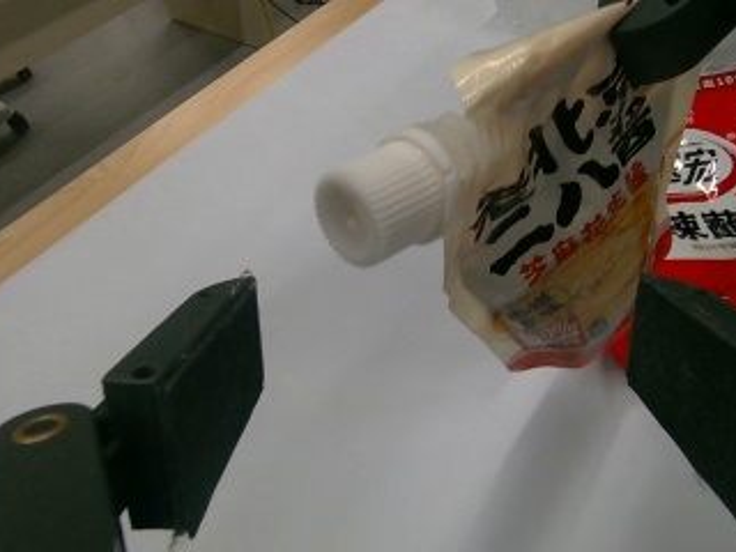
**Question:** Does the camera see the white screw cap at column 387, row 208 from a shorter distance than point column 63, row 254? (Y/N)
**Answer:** Y

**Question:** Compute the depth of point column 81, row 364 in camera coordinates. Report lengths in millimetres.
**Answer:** Maybe 310 millimetres.

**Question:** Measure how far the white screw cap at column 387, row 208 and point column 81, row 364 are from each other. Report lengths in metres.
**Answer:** roughly 0.290 metres

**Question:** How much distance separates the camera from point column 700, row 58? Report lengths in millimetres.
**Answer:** It's 106 millimetres away.

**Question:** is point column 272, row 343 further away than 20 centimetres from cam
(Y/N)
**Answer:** Y

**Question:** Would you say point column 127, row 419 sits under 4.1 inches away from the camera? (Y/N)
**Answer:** Y

